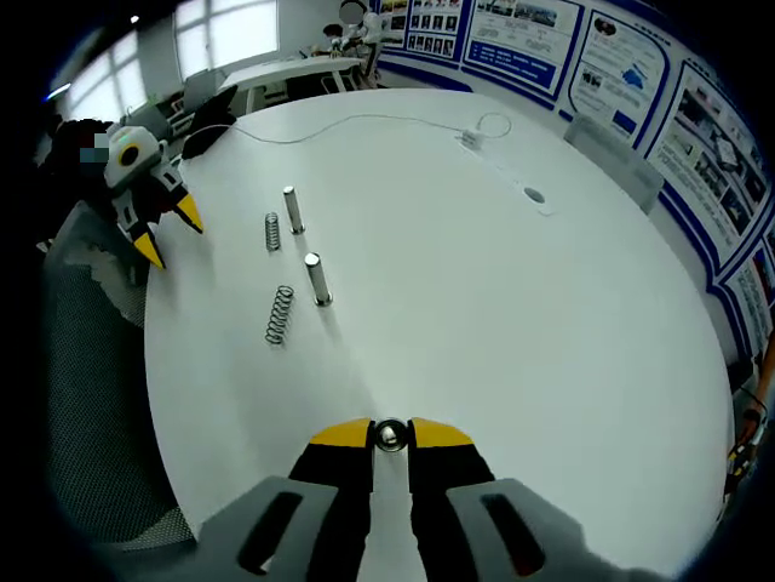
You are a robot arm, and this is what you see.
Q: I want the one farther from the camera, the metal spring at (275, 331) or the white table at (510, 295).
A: The white table is further.
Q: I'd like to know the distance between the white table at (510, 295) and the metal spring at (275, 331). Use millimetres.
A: Approximately 231 millimeters.
